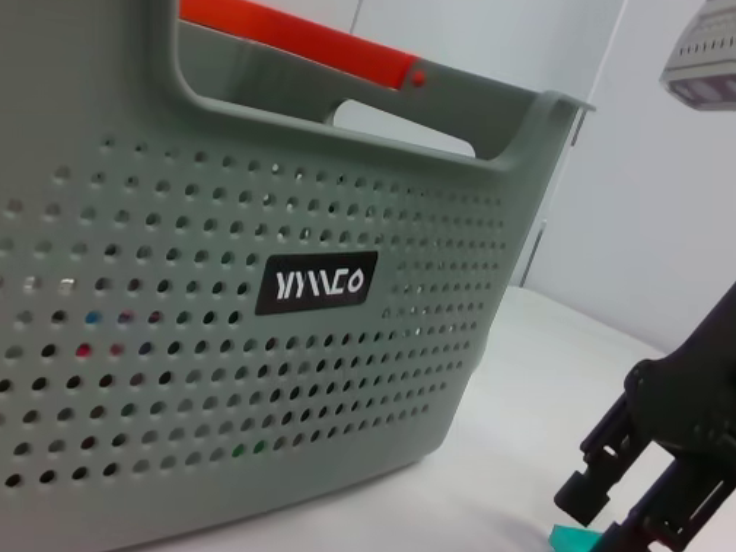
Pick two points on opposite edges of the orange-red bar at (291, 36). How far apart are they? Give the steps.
Real span ≈ 2.2 cm
Opposite edges: (287, 51), (298, 18)
Apparent span = sqrt((298 - 287)^2 + (51 - 18)^2) = 35 px
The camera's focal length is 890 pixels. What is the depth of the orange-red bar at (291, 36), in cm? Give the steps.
Depth = focal length * real span / apparent span = 890 * 2.2 / 35 = 55.9 cm
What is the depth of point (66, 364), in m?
0.253
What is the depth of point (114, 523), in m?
0.288
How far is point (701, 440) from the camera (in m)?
0.342
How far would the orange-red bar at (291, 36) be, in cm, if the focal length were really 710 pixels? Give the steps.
Depth = focal length * real span / apparent span = 710 * 2.2 / 35 = 44.6 cm
